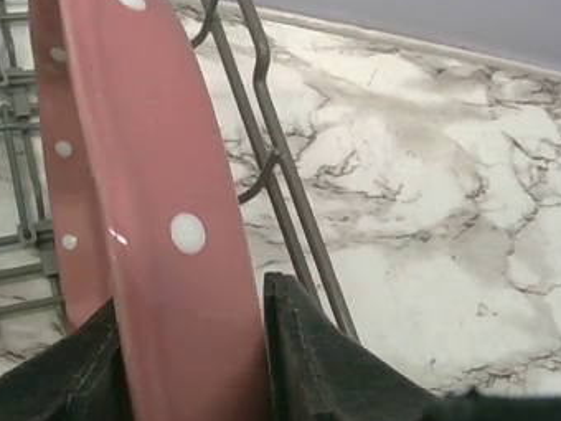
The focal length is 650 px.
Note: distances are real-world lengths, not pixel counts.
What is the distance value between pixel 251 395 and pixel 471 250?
0.900ft

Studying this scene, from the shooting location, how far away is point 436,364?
12.69 inches

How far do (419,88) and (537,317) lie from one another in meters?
0.150

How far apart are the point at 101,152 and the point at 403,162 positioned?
289 mm

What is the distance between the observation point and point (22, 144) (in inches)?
11.99

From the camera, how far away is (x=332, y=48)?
15.50 inches

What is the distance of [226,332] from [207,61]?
274 mm

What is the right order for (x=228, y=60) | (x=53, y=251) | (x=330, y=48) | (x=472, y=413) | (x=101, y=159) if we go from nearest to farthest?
(x=472, y=413)
(x=101, y=159)
(x=53, y=251)
(x=228, y=60)
(x=330, y=48)

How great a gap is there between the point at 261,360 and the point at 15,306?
0.195 meters

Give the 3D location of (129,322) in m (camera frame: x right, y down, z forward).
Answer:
(-0.023, 0.017, 0.098)

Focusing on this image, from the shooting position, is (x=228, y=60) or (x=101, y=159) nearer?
(x=101, y=159)

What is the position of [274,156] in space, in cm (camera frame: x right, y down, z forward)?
(-0.3, -2.1, 25.4)

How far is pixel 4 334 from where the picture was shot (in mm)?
266

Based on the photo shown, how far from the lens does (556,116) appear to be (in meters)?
0.425

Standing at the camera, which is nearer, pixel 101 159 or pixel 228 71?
pixel 101 159

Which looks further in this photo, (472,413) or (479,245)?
(479,245)

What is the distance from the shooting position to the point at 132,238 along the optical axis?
99mm

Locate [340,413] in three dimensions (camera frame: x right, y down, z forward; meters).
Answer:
(0.007, 0.023, 0.074)

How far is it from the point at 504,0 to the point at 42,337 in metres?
0.323

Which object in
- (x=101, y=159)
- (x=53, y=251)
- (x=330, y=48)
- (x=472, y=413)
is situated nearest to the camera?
(x=472, y=413)

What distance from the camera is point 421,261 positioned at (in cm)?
34.6

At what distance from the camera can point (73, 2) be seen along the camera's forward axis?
0.358ft

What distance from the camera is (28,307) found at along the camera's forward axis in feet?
0.892
